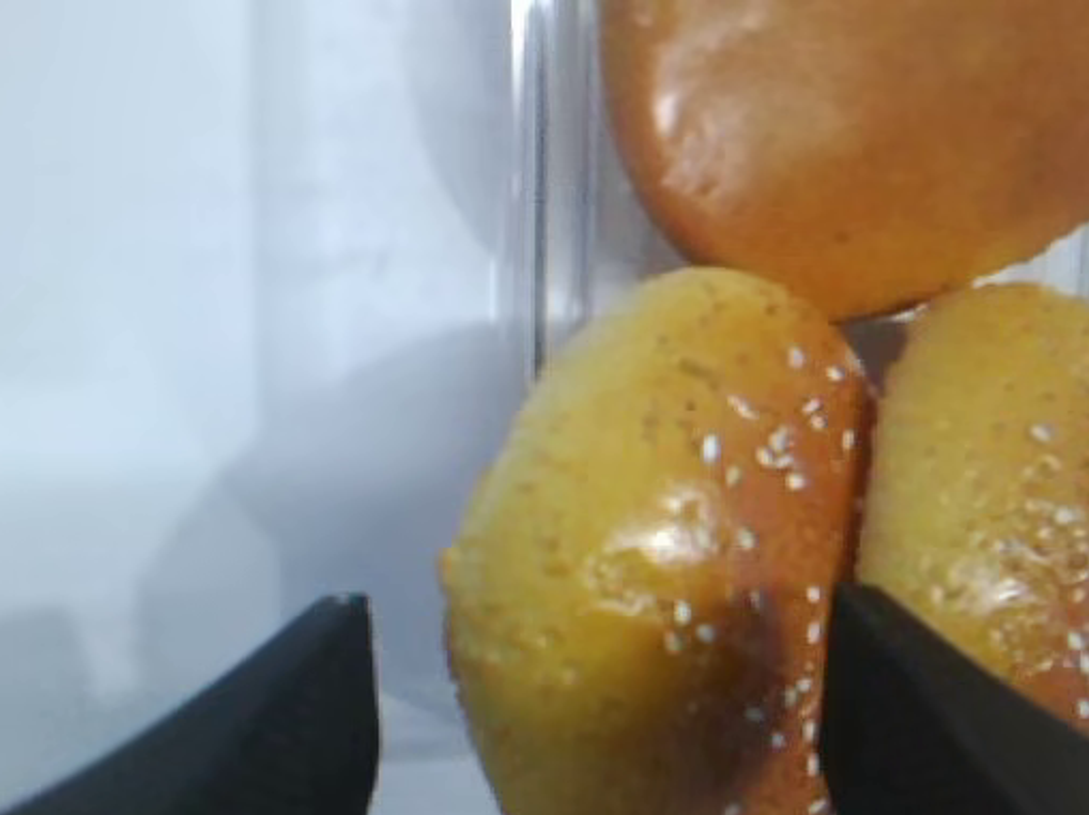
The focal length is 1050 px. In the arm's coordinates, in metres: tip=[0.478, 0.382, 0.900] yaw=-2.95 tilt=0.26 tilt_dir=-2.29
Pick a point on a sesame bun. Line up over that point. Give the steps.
Sesame bun: pixel (653, 602)
Going straight down, the gripper lands at: (599, 709)
Error right in the image: about 0.006 m
Error up in the image: about 0.013 m
Image right, in the arm's axes = (cos(yaw), sin(yaw)) = (cos(-2.95), sin(-2.95)) = (-0.982, -0.190)
Image up, in the arm's axes = (-sin(yaw), cos(yaw)) = (0.190, -0.982)
Move = error right * image right + error up * image up = 0.006 * (-0.982, -0.190) + 0.013 * (0.190, -0.982) = (-0.003, -0.014) m
New position = tip + move = (0.478, 0.382) + (-0.003, -0.014) = (0.475, 0.368) m
Length of the move = sqrt((-0.003)^2 + (-0.014)^2) = 0.014 m
Already lined up (within 0.02 m)? 0.014 < 0.02, so yes
